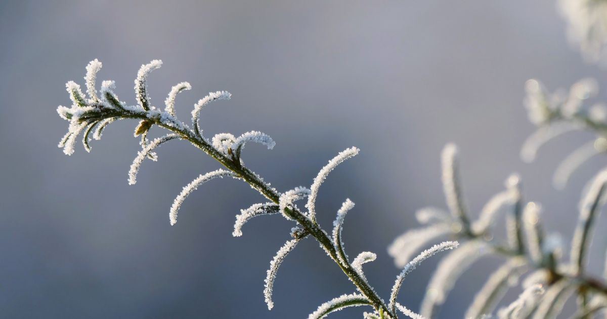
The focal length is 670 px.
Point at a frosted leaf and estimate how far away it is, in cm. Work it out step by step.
Pixel: (453, 184)
Endpoints: (446, 145), (464, 227)
Size in the image = sqrt((464 - 446)^2 + (227 - 145)^2) = 84 px
True size ≈ 2.1 cm
Depth = focal length * true size / size in the image = 670 * 2.1 / 84 = 16.8 cm
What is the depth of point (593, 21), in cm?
19.9
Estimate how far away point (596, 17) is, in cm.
19.8
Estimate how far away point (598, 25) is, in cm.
20.0
